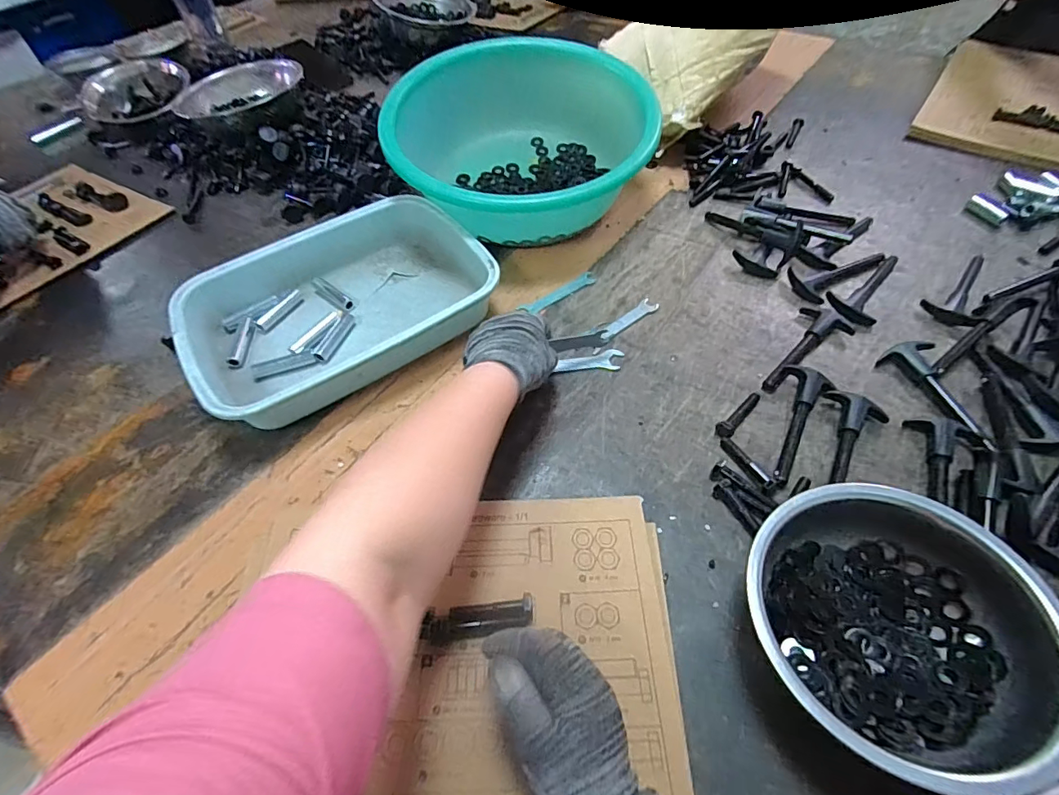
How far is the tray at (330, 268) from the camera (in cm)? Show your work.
Opposite edges: (185, 379), (472, 236)
True span ≈ 35.7 cm
Span in the image = sqrt((472 - 185)^2 + (379 - 236)^2) = 321 px
Focal length ≈ 490 px
Distance = focal length * true span / span in the image = 490 * 35.7 / 321 = 54.5 cm
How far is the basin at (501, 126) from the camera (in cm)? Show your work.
Opposite edges: (378, 137), (660, 137)
True span ≈ 39.1 cm
Span in the image = 660 - 378 = 282 px
Distance = focal length * true span / span in the image = 490 * 39.1 / 282 = 67.9 cm
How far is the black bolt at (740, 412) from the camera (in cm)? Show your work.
Opposite edges: (715, 436), (761, 395)
True span ≈ 5.7 cm
Span in the image = sqrt((761 - 715)^2 + (436 - 395)^2) = 62 px
Distance = focal length * true span / span in the image = 490 * 5.7 / 62 = 45.0 cm
